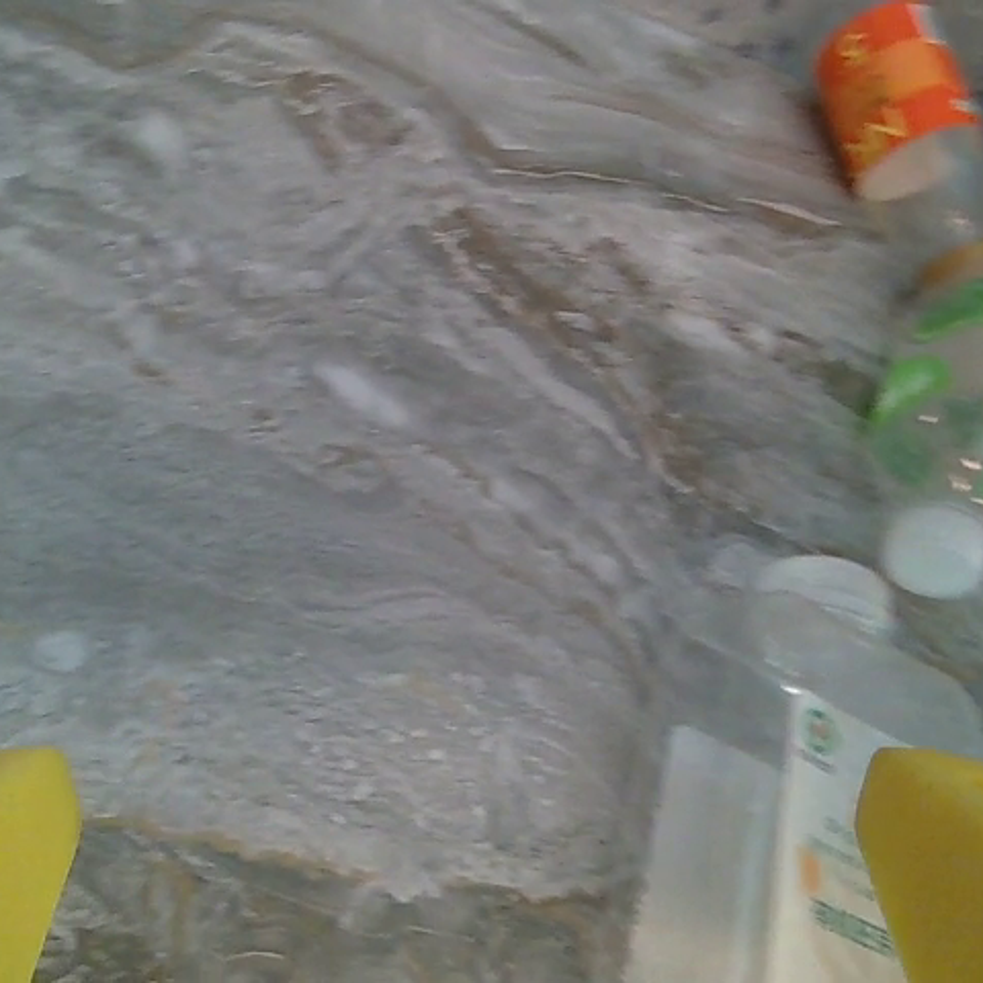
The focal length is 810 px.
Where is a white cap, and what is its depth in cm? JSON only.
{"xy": [938, 551], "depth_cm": 27.7}
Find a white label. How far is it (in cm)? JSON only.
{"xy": [828, 926], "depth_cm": 18.6}
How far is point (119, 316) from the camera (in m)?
0.234
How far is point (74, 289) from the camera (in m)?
0.232
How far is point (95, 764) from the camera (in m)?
0.187
